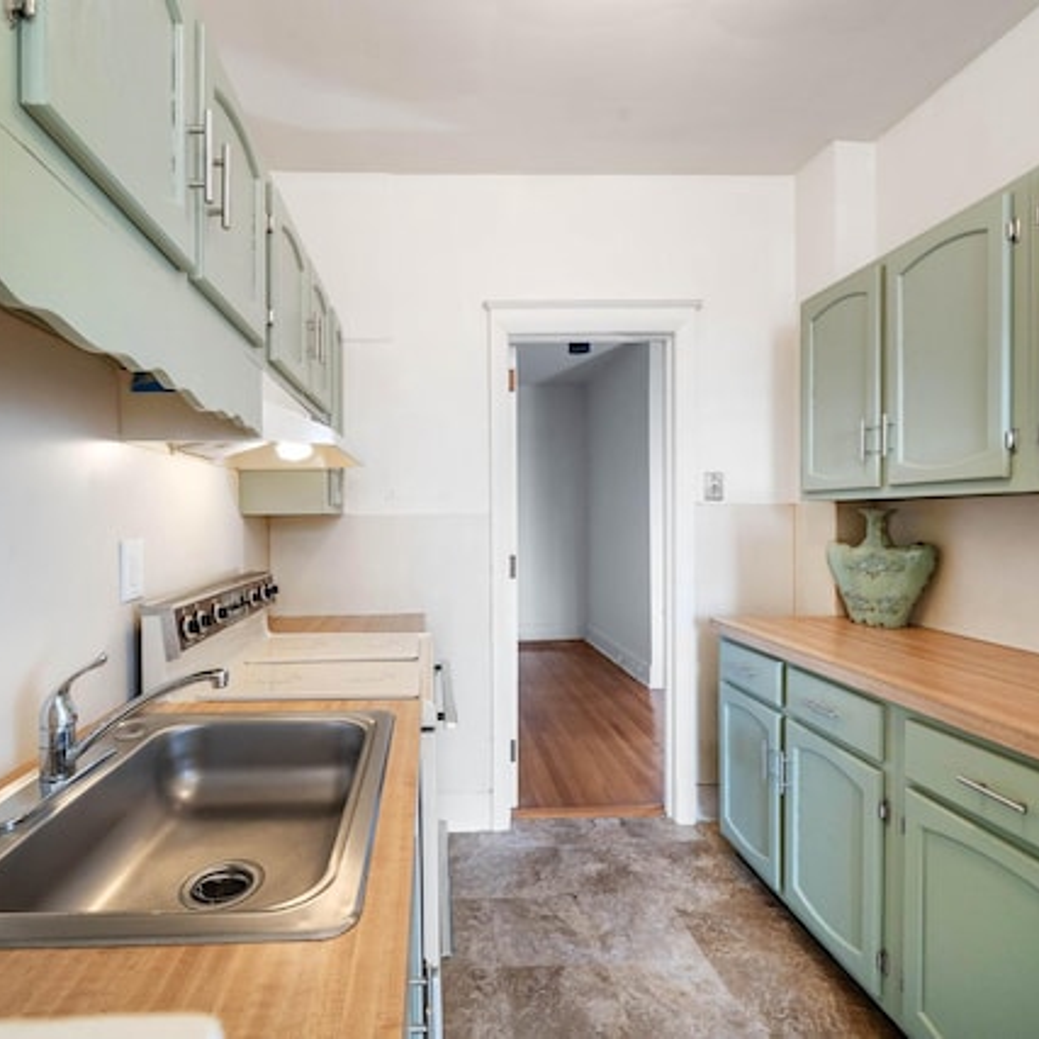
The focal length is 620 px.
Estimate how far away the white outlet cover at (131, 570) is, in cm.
131.4
